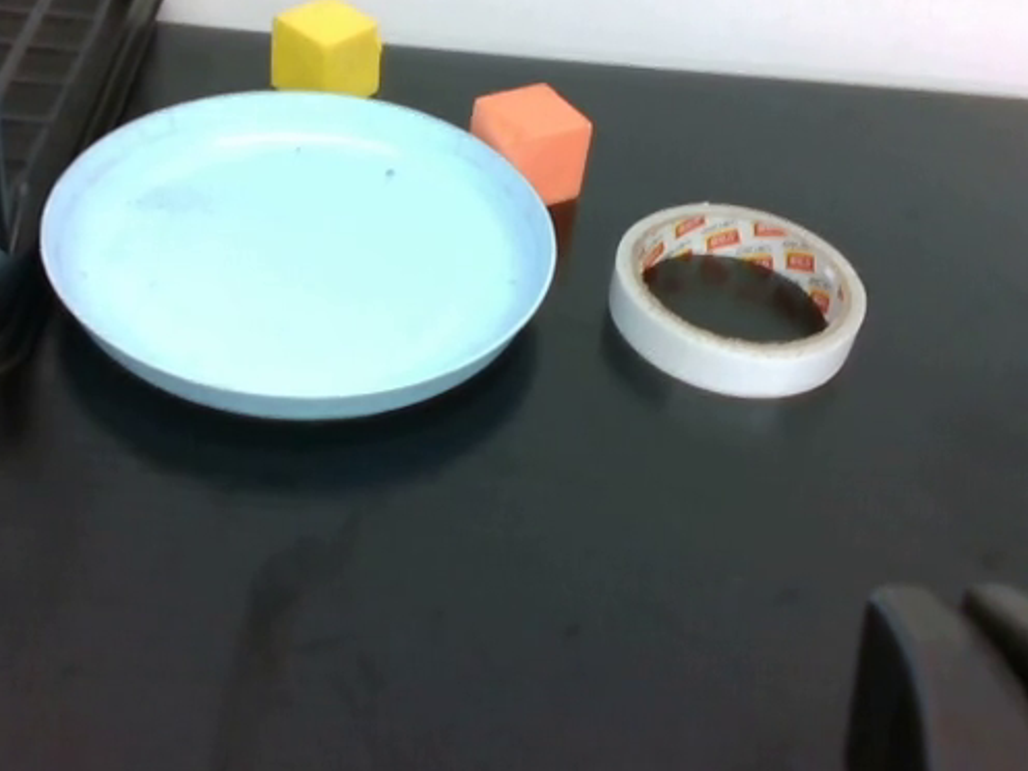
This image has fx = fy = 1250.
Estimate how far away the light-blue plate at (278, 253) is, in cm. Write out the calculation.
Physical size ≈ 19.0 cm
Edges: (44, 255), (554, 255)
Size in the image = 554 - 44 = 510 px
Distance from the camera = focal length × physical size / size in the image = 1250 × 19.0 / 510 = 46.6 cm
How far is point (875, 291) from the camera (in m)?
0.544
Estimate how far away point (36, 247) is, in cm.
45.9
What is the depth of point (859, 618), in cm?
40.2
